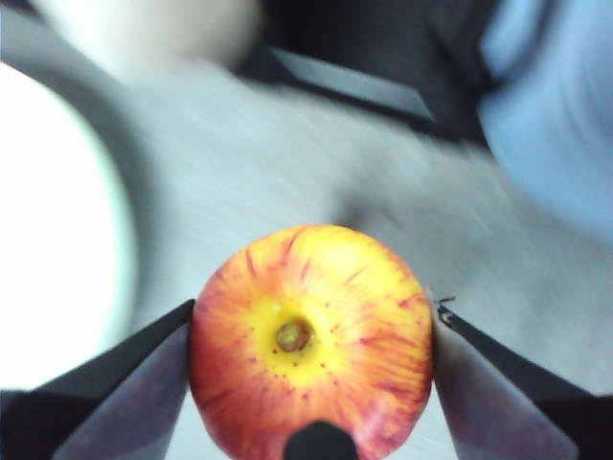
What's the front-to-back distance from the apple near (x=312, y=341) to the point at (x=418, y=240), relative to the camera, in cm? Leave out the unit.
10.1
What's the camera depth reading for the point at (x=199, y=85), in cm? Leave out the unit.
22.7
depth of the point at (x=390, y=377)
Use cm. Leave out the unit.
10.1
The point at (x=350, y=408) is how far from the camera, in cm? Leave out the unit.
9.9
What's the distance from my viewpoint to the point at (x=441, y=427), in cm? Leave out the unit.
19.7
